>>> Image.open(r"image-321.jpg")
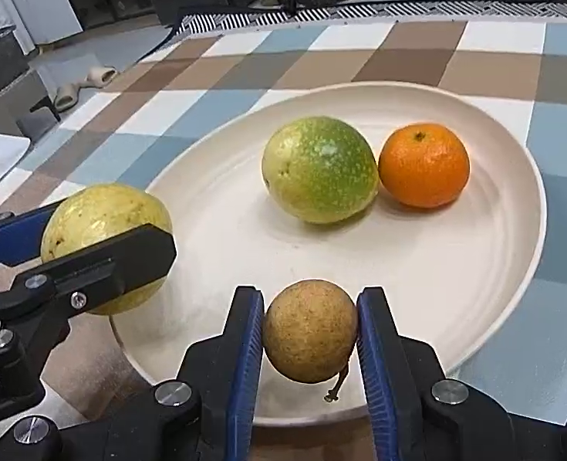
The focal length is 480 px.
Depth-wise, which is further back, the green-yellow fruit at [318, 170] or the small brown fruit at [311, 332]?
green-yellow fruit
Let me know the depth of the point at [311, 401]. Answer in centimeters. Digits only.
16.0
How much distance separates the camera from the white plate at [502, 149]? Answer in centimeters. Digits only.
19.5
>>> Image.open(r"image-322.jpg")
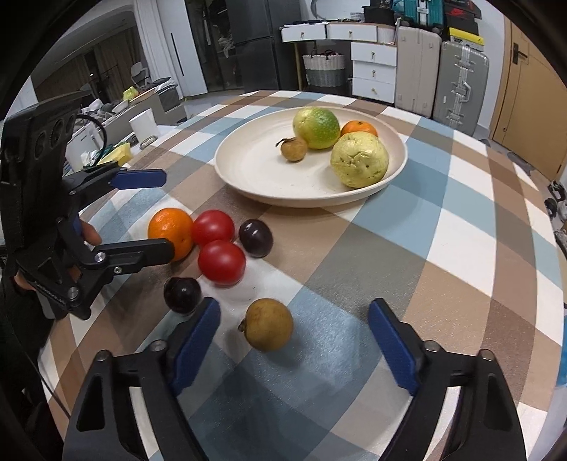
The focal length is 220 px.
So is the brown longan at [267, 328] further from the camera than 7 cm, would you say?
yes
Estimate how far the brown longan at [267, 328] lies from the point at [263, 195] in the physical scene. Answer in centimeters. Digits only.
9.3
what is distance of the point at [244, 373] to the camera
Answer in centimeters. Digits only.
10.9
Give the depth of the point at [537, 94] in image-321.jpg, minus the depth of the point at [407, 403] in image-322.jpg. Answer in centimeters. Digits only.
16.3
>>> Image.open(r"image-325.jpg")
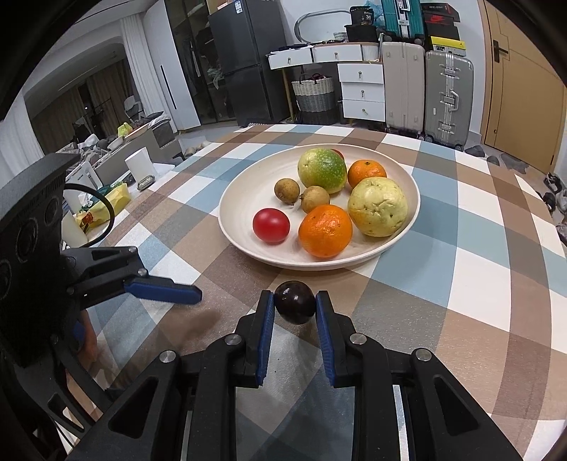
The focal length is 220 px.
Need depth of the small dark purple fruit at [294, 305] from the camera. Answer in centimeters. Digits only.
11.4
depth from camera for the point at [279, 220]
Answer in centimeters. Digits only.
17.5
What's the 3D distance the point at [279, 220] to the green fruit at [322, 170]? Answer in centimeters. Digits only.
6.5
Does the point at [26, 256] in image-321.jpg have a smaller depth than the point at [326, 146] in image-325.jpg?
yes
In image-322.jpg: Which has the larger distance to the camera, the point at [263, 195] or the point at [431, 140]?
point at [431, 140]
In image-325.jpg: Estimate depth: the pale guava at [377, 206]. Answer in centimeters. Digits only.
14.3
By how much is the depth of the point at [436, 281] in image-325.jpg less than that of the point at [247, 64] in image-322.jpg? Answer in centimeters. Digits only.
148.0
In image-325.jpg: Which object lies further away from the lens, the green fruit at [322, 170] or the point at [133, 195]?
point at [133, 195]
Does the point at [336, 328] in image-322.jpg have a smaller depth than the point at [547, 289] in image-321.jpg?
yes
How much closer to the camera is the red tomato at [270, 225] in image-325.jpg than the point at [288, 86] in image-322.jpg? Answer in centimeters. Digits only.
155.8
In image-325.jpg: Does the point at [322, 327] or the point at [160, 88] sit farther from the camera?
point at [160, 88]
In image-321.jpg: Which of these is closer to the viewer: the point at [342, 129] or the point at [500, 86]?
point at [342, 129]
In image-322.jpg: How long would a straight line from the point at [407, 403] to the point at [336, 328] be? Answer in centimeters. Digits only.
6.6
